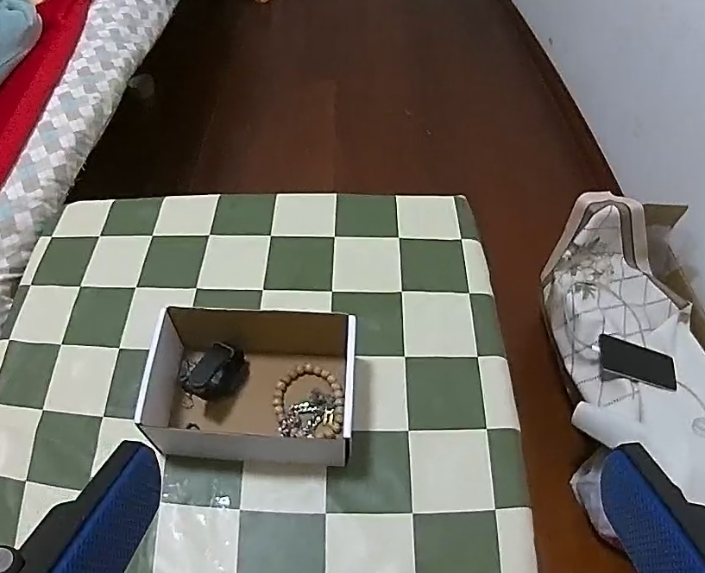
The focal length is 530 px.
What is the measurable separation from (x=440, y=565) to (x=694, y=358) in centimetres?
67.0

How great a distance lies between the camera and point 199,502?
0.437m

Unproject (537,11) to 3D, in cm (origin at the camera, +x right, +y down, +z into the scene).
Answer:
(67.8, -103.5, 172.3)

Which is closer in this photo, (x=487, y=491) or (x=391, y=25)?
(x=487, y=491)

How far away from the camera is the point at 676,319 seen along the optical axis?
2.802 ft

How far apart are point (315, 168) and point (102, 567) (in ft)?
4.414

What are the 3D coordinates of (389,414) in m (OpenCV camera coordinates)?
(0.035, 0.121, 0.494)

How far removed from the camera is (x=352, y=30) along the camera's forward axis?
1.878m

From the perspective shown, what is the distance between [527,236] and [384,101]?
64.5cm

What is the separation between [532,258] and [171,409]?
95.4cm

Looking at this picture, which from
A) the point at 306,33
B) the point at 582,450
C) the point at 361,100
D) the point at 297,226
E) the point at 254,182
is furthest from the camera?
the point at 306,33

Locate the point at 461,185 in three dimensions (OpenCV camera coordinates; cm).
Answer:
(28.1, -26.2, 135.1)

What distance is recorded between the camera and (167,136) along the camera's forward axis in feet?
4.800

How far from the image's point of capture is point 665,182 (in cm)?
103.3

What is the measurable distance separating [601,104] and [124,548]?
1537 mm

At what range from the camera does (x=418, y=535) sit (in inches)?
16.69

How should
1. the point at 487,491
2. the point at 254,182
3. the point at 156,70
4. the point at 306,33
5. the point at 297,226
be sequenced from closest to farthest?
the point at 487,491
the point at 297,226
the point at 254,182
the point at 156,70
the point at 306,33

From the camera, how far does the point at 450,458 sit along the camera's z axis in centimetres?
46.8

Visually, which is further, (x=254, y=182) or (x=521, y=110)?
(x=521, y=110)

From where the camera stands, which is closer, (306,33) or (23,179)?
(23,179)

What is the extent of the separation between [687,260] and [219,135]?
124.9cm

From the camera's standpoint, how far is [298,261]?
0.604 meters

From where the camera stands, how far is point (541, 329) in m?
1.085
